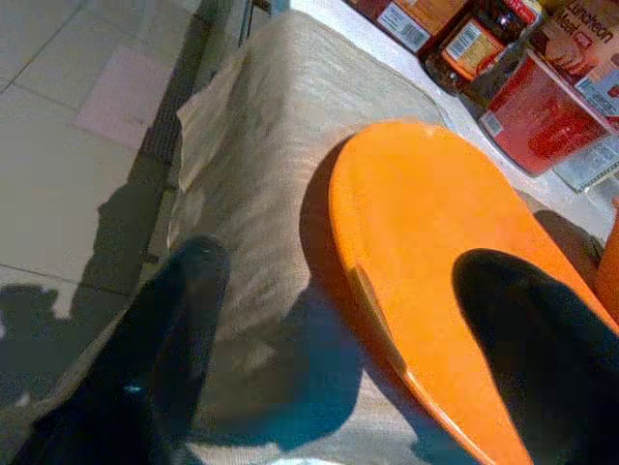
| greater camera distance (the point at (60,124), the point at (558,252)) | the point at (60,124) |
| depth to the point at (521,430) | 7.7 cm |
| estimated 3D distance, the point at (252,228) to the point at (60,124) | 109.6 cm |
